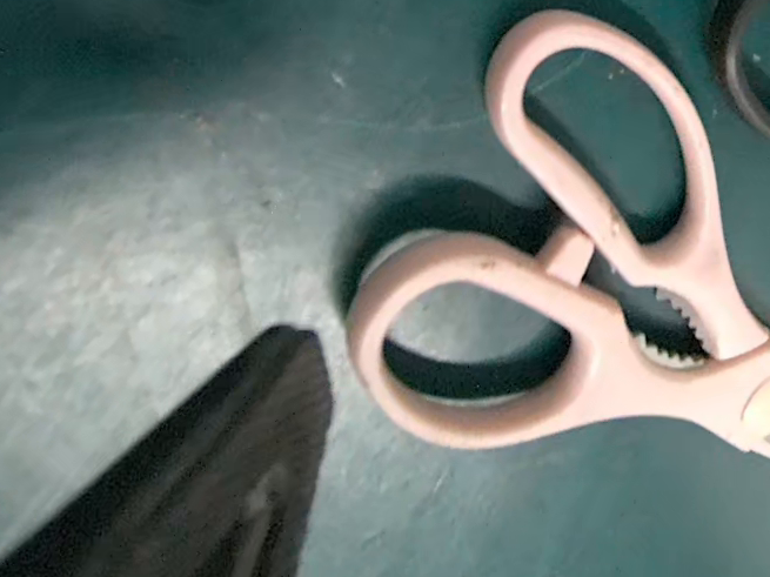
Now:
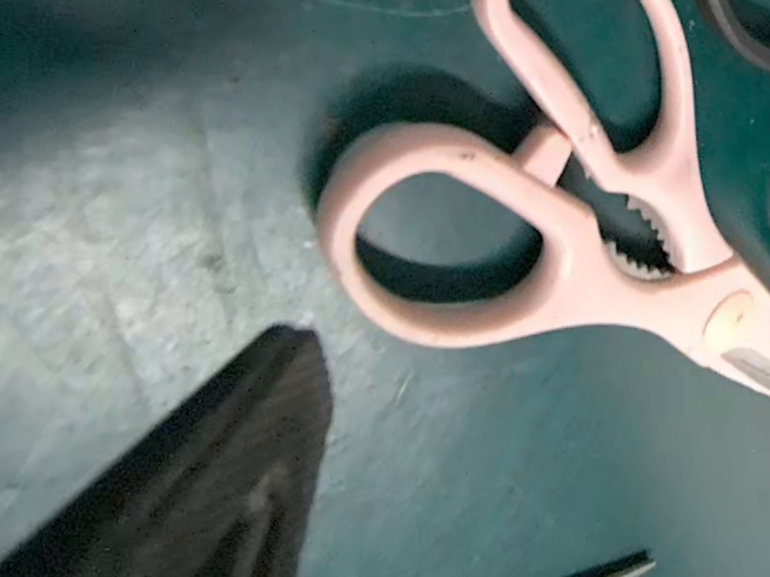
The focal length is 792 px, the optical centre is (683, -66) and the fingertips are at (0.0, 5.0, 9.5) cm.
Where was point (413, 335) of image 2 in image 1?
[443, 438]
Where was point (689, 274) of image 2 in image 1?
[724, 360]
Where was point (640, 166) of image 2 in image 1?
[666, 258]
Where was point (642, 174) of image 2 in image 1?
[669, 266]
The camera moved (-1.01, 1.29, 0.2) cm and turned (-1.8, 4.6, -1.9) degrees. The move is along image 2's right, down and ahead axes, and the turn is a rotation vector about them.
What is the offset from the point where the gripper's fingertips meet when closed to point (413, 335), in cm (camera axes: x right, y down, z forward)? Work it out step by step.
In image 1: (443, 438)
Lens distortion: small, but non-square pixels can throw off triangulation
Depth: about 14.0 cm
Right of the camera: about -4.8 cm
Down from the camera: about 6.7 cm
From the fingertips = (right, down, depth) - fingertips = (-4.8, 6.7, 14.0) - (0.0, 5.0, 9.5) = (-4.8, 1.7, 4.5) cm
Between the fingers? no
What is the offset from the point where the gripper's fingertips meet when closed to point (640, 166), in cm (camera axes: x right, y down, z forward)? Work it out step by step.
In image 1: (666, 258)
Lens distortion: small, but non-square pixels can throw off triangulation
Depth: about 16.7 cm
Right of the camera: about -0.9 cm
Down from the camera: about 4.6 cm
From the fingertips = (right, down, depth) - fingertips = (-0.9, 4.6, 16.7) - (0.0, 5.0, 9.5) = (-0.9, -0.4, 7.2) cm
Between the fingers? no
